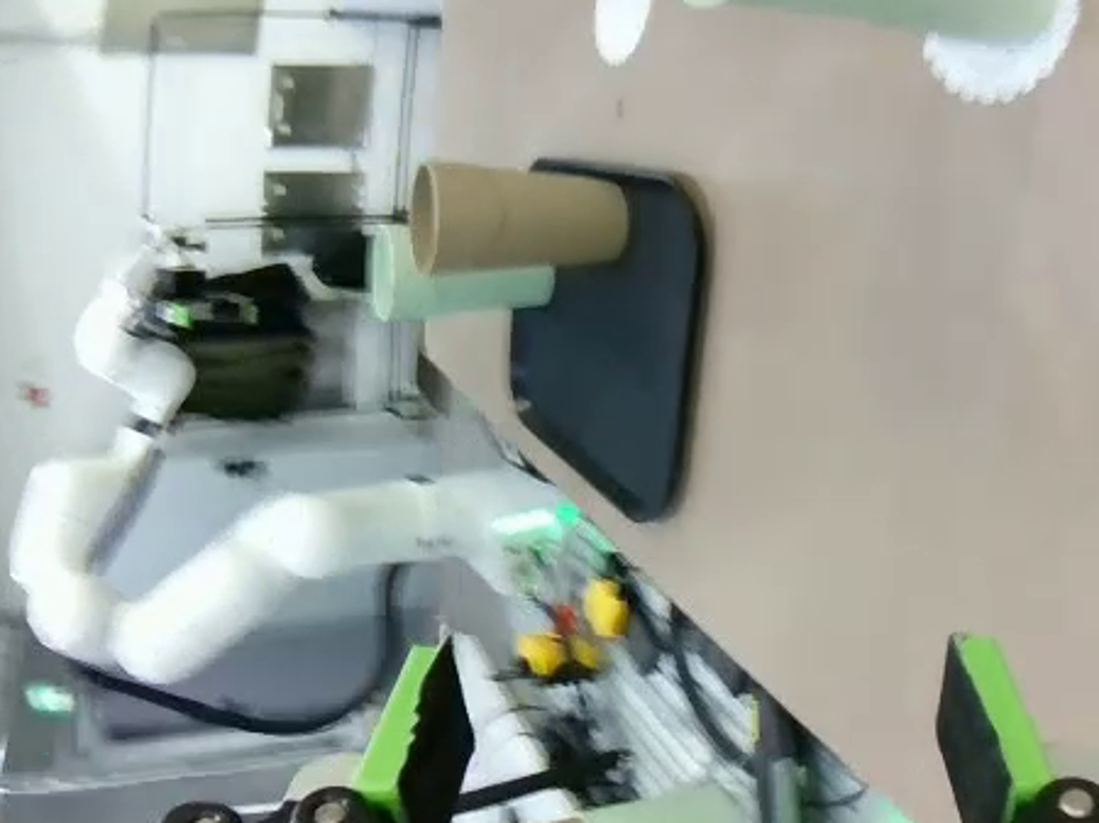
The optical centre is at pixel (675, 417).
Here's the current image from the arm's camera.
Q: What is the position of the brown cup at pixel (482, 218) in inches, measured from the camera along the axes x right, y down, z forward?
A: [-5.4, -6.0, 23.7]
